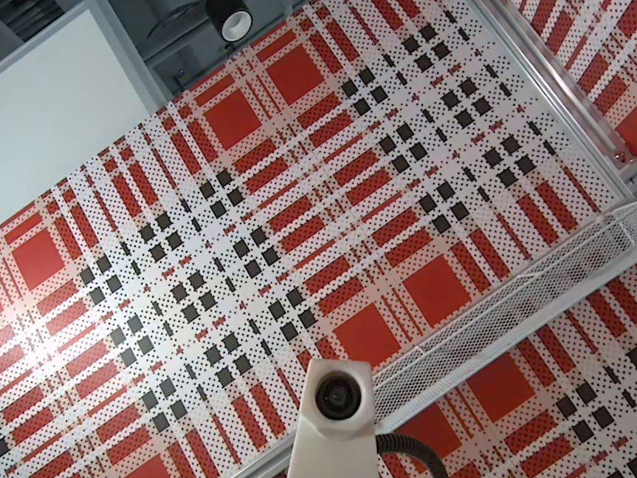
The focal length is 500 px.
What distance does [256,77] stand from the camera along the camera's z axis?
79.7cm

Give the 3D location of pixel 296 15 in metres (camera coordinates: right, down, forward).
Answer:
(-0.034, -0.323, 0.813)

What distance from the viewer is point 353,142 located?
29.61 inches

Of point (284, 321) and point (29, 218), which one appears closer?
point (284, 321)

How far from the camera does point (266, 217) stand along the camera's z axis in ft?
2.43

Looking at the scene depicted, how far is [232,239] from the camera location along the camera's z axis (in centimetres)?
74.0

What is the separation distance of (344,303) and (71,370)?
0.42 m

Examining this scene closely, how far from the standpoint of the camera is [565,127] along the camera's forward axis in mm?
716

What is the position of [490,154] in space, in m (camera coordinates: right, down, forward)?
(0.245, -0.109, 0.722)

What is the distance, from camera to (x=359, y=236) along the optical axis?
2.354 ft

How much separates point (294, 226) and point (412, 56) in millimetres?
299

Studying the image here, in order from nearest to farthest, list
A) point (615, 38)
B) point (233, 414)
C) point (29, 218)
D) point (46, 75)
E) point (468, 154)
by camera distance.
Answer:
point (615, 38)
point (233, 414)
point (468, 154)
point (29, 218)
point (46, 75)

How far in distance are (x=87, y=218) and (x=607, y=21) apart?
743 millimetres

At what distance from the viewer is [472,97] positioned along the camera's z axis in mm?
745

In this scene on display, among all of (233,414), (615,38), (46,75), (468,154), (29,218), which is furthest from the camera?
(46,75)

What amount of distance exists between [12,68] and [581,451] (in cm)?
105.7

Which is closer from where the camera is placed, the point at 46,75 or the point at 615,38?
the point at 615,38

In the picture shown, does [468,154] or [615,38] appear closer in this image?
[615,38]

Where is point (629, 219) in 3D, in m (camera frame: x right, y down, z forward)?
(0.370, -0.019, 0.599)

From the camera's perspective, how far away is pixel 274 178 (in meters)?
0.75

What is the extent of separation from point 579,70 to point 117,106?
70.0cm

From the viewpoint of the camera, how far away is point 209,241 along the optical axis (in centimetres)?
74.3

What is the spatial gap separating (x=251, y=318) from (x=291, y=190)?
0.19 meters
